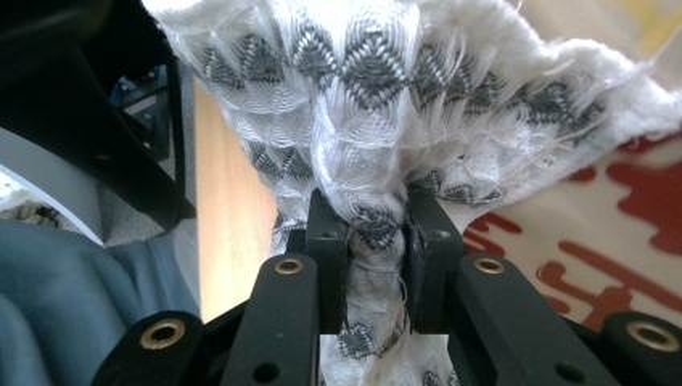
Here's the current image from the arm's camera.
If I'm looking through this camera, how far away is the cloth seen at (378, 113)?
approximately 7.1 centimetres
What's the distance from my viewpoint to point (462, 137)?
approximately 8.7 centimetres
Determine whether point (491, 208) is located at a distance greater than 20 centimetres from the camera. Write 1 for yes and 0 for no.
0
